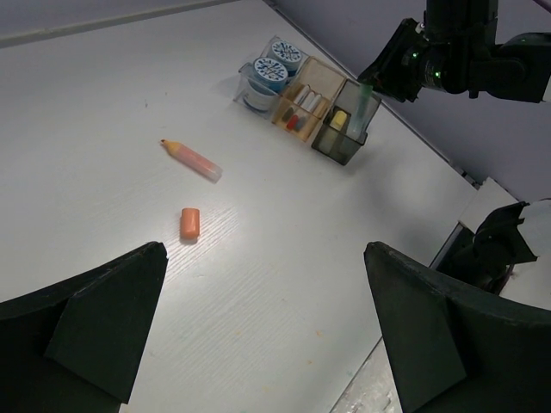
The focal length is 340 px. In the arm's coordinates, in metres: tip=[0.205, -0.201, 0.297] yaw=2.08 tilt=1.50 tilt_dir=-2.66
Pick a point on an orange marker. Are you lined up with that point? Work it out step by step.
Orange marker: pixel (190, 214)
Spot straight below the gripper: (195, 365)
Error right in the picture ≈ -0.032 m
Error up in the picture ≈ 0.179 m
Picture right, in the arm's axes = (cos(yaw), sin(yaw)) = (cos(2.08), sin(2.08)) = (-0.487, 0.873)
Picture up, in the arm's axes = (-sin(yaw), cos(yaw)) = (-0.873, -0.487)
Move = error right × picture right + error up × picture up = -0.032 × (-0.487, 0.873) + 0.179 × (-0.873, -0.487) = (-0.141, -0.115) m
Goal = tip + move = (0.205, -0.201) + (-0.141, -0.115) = (0.064, -0.316) m
Length of the move = √((-0.141)² + (-0.115)²) = 0.182 m
Lined up (within 0.02 m)? 0.182 ≥ 0.02, so no
